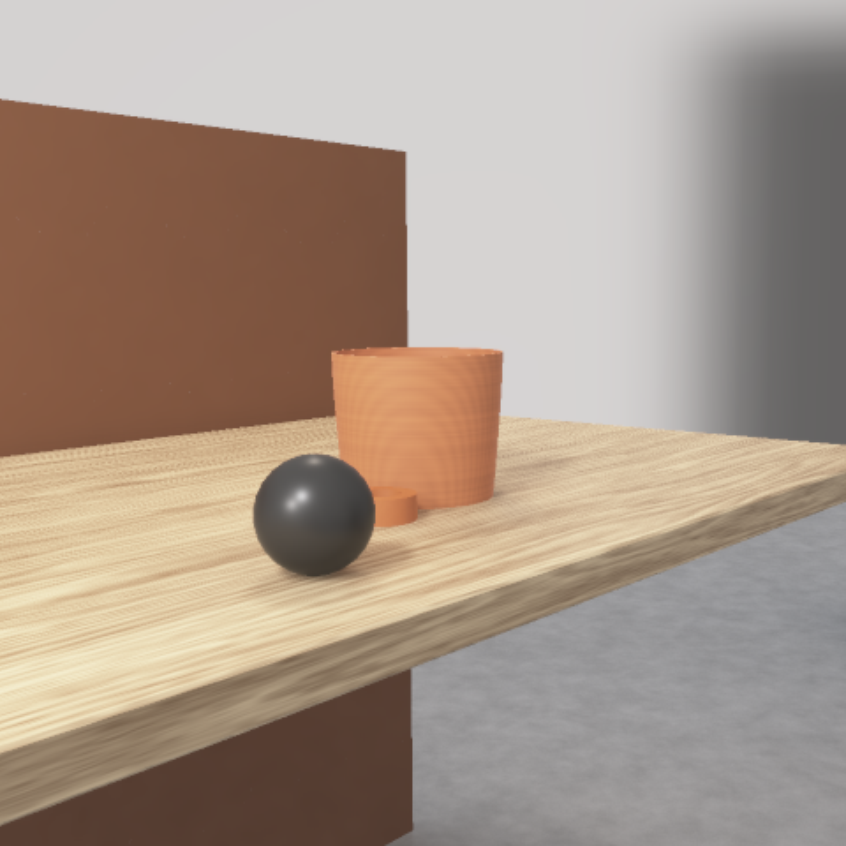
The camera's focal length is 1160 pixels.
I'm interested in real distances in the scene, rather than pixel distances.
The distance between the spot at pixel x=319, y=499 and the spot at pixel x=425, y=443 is 0.227 meters.
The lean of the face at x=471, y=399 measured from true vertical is 3°.
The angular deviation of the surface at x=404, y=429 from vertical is 4°.
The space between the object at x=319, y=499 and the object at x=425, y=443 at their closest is 0.160 meters.
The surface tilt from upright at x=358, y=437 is 4°.
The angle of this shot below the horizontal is 7°.
